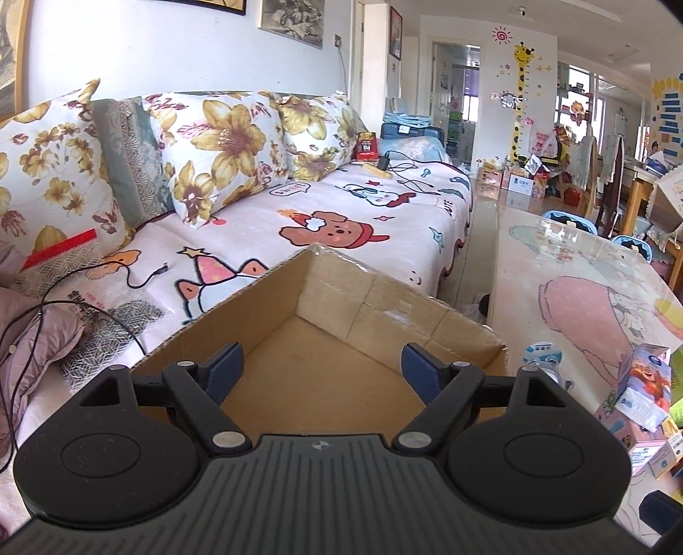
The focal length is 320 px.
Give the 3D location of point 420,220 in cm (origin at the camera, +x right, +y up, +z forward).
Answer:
(26.5, 13.6, 84.4)

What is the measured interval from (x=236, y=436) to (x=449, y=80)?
494.4 centimetres

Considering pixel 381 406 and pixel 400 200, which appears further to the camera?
pixel 400 200

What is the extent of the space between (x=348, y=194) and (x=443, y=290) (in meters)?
0.44

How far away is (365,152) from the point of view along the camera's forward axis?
1.53 meters

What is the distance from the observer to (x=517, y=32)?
240.8 cm

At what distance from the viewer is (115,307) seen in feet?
1.34

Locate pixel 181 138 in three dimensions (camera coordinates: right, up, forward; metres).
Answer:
(-0.336, 0.310, 0.651)

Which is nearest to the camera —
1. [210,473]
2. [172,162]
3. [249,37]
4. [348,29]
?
[210,473]

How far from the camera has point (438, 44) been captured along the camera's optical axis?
3079 mm

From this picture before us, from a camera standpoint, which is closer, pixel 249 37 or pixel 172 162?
pixel 172 162

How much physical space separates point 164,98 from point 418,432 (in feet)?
2.71

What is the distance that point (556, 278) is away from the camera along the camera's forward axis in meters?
0.43

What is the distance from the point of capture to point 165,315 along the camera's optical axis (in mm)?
424

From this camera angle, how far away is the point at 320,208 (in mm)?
919

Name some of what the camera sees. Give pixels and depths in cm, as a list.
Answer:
- open cardboard box [383,299]: 27.4 cm
- sofa [299,213]: 85.0 cm

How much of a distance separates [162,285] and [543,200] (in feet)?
12.74

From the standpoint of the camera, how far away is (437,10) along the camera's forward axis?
258.6 cm
